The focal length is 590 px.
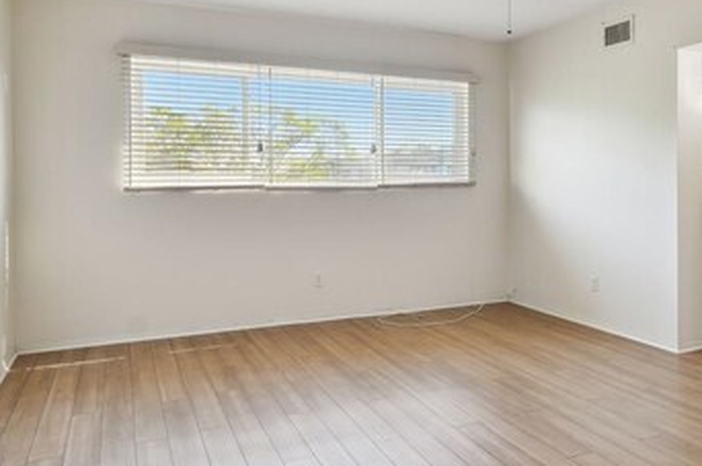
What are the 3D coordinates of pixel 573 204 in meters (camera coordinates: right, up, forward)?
(1.94, 0.25, 4.94)

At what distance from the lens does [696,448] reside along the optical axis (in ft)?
8.50

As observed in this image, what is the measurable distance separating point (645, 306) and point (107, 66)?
4403 mm

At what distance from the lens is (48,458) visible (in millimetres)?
2777

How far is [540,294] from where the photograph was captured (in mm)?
5422

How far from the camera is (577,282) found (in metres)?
4.94

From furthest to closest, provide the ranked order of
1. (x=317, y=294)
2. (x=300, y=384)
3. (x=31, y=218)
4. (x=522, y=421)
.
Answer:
(x=317, y=294) → (x=31, y=218) → (x=300, y=384) → (x=522, y=421)

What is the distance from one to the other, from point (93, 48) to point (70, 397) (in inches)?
97.8

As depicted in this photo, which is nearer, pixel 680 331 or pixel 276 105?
pixel 680 331

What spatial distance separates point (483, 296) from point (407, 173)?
1.50 metres

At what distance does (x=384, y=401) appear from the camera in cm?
334

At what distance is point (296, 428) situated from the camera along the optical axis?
3024 mm

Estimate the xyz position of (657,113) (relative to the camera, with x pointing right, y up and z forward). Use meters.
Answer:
(2.22, 0.86, 4.02)

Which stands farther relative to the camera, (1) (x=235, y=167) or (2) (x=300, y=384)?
(1) (x=235, y=167)

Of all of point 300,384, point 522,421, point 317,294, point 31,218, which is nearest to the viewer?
point 522,421

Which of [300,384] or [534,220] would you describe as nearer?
[300,384]

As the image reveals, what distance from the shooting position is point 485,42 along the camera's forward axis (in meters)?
5.58

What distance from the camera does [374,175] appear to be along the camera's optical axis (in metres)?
5.24

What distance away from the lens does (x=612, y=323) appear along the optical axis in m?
4.57

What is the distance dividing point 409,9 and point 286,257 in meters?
2.29

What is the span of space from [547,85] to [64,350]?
14.6ft

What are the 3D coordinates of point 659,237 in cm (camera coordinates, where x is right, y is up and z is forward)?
(225, -3, 409)

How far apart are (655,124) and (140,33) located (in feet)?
12.8
